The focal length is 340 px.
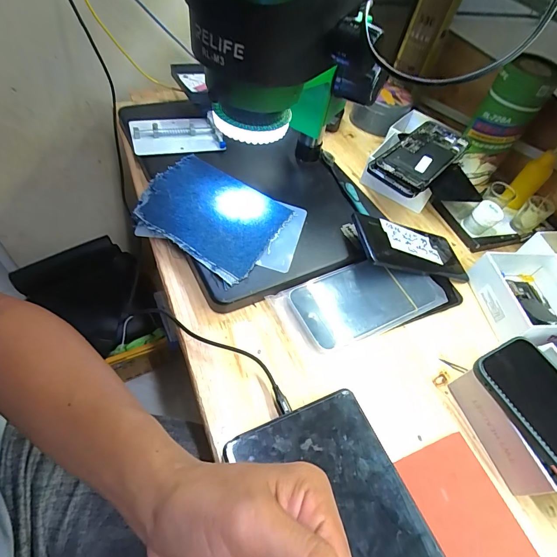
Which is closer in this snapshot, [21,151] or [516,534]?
[516,534]

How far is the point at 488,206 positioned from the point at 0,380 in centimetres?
54.6

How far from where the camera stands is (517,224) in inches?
19.55

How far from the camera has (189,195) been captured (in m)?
0.410

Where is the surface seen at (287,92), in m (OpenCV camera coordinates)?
(0.007, -0.146, 0.269)

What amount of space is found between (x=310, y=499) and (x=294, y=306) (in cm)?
20.4

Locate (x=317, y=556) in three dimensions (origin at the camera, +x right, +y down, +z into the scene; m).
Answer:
(0.015, 0.109, 0.135)

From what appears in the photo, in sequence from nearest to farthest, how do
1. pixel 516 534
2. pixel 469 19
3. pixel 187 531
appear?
pixel 187 531
pixel 516 534
pixel 469 19

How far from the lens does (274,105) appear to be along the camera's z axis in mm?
279

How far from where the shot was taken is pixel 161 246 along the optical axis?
386 millimetres

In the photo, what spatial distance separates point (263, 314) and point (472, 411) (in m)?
0.217

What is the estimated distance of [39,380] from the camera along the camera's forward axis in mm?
233

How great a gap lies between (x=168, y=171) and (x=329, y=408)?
0.334 metres

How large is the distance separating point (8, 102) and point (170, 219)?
395mm

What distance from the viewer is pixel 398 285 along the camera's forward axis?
0.374 m

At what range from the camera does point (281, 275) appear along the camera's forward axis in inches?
14.44

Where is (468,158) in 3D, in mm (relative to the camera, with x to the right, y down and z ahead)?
(291, -184, 527)

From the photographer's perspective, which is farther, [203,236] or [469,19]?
[469,19]

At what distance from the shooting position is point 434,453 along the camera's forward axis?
11.78 inches

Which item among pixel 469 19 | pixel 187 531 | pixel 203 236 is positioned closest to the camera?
pixel 187 531

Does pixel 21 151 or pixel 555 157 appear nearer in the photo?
pixel 555 157

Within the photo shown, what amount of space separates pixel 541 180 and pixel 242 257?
0.444m

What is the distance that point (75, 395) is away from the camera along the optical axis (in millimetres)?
222
